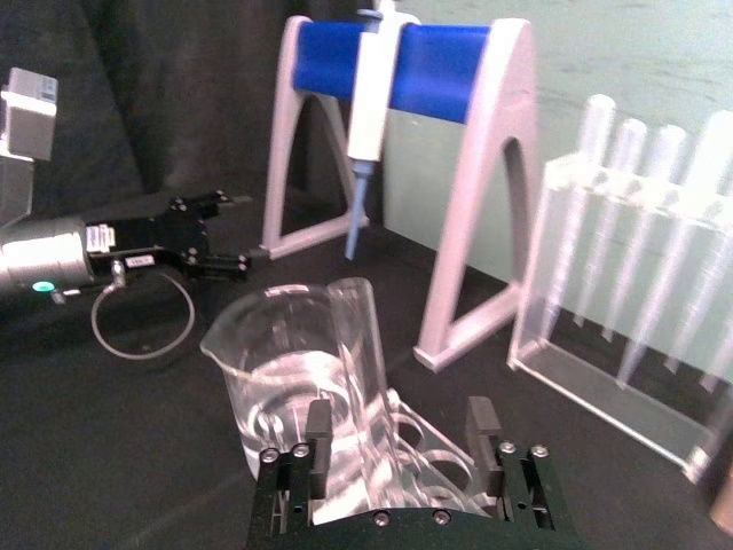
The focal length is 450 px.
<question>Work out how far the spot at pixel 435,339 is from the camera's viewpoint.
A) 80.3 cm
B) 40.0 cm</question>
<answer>B)</answer>
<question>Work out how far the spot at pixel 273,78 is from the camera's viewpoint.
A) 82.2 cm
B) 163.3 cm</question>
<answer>A)</answer>
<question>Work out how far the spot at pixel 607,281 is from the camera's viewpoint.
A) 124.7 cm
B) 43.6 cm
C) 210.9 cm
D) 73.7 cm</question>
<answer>D)</answer>
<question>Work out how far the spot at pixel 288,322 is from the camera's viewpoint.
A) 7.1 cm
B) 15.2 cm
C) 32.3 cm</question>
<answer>C)</answer>
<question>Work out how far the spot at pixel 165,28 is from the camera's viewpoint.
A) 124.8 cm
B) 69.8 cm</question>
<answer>B)</answer>
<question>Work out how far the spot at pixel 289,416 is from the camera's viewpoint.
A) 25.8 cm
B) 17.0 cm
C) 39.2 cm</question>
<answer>A)</answer>
